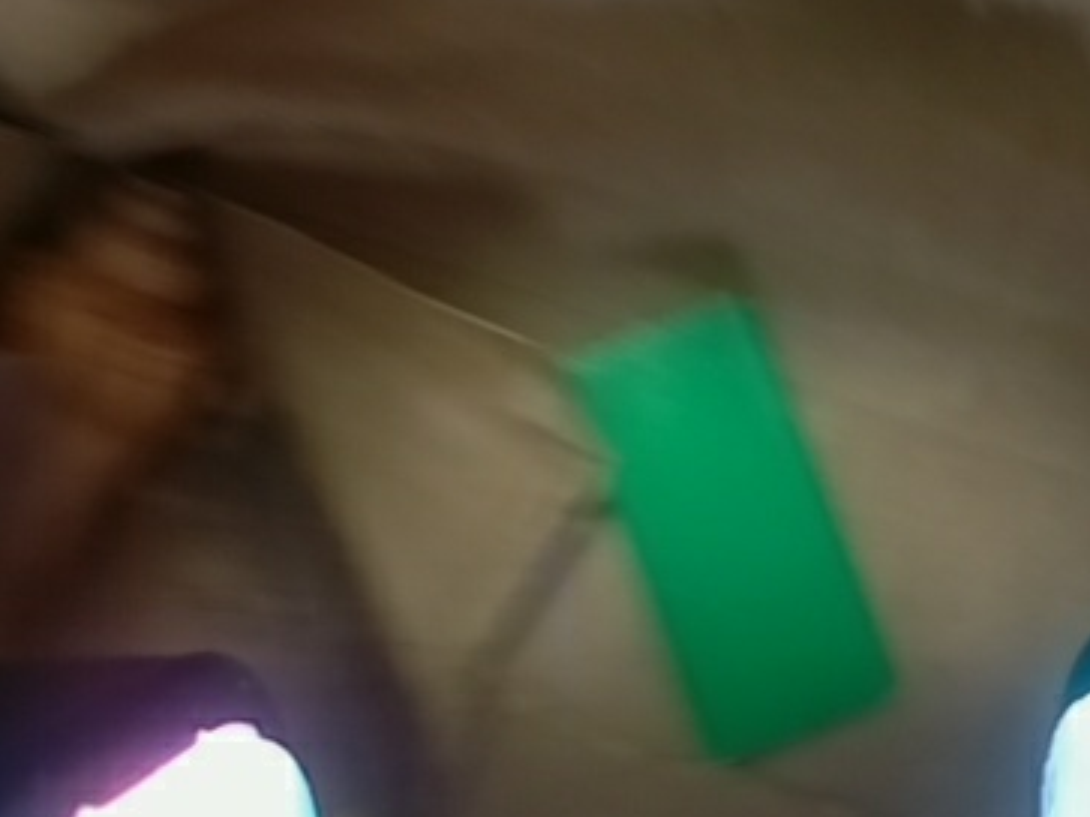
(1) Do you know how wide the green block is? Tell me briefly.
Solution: That'd be about 29 mm.
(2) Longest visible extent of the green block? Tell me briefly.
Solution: It measures roughly 64 mm.
